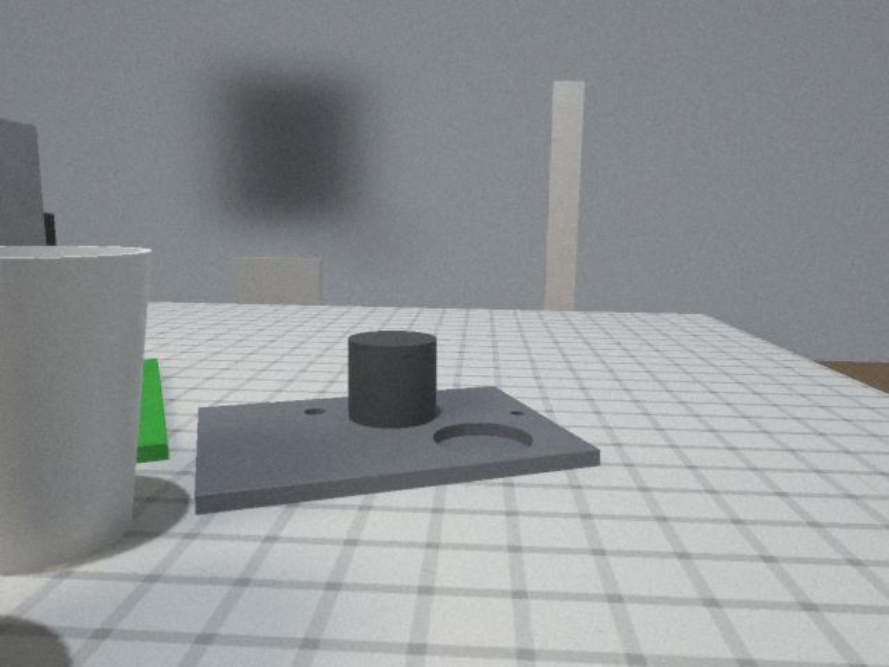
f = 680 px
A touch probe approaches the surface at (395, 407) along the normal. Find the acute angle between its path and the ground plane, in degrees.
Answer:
0
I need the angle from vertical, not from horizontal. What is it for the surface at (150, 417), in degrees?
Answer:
90
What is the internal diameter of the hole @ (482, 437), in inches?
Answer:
2.0
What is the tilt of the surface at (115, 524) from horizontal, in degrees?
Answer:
83
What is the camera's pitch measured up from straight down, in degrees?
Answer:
80
